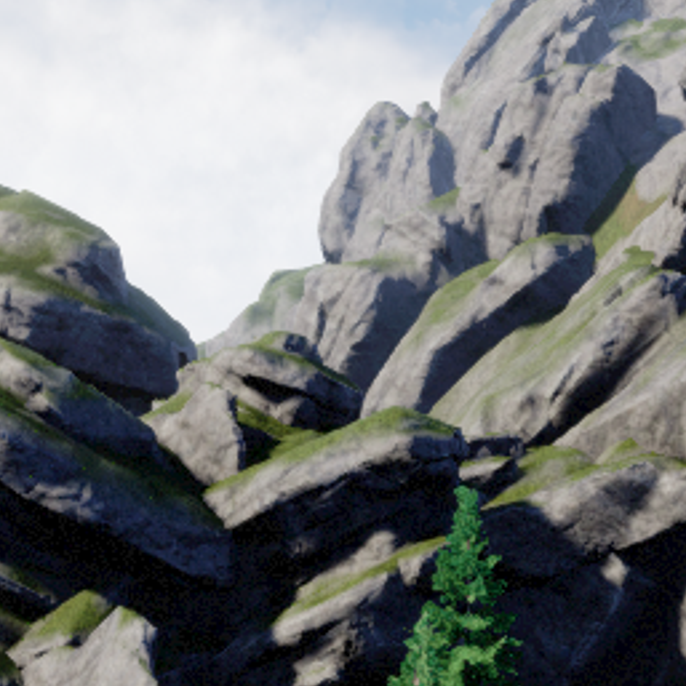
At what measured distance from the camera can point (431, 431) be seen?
1522 inches

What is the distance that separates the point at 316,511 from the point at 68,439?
36.5ft

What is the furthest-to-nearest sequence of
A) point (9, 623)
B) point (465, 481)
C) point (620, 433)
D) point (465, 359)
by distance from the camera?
point (465, 359)
point (620, 433)
point (465, 481)
point (9, 623)

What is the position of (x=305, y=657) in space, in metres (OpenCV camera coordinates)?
(-1.50, 13.57, 36.67)

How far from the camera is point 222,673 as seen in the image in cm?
3791

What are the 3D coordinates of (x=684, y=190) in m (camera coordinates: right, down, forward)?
(27.44, -12.05, 67.17)

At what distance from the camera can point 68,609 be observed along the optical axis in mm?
35621

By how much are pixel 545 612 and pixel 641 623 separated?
18.3 feet

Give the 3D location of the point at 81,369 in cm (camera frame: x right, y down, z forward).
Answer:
(-1813, 196, 6061)

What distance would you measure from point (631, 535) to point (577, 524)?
2.78 m

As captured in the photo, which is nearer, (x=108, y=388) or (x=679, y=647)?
(x=679, y=647)

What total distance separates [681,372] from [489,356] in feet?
94.7

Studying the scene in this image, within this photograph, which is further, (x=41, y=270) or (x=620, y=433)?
(x=41, y=270)

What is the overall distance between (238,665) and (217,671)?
112 cm

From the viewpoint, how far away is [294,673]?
36746mm

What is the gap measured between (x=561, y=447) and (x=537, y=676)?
13042 millimetres

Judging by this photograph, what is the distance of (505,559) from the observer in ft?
139

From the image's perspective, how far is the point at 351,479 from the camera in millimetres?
37758

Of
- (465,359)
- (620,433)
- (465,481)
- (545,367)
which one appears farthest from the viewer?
(465,359)

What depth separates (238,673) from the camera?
3766 cm

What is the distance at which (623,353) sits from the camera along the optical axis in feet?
184

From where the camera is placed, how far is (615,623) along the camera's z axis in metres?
42.3

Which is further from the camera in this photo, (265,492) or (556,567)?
(556,567)
